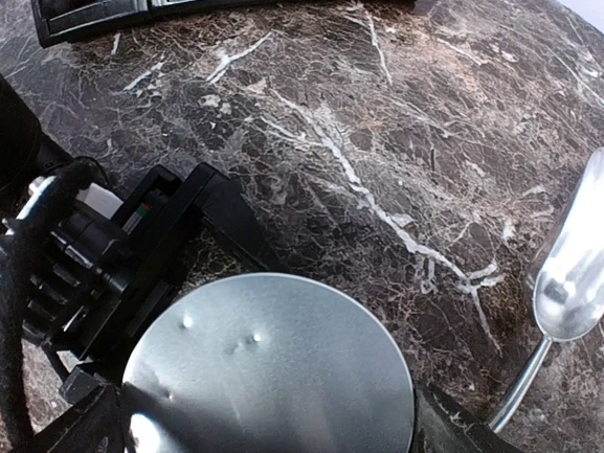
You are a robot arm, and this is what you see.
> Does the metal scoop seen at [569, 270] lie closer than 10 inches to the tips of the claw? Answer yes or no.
Yes
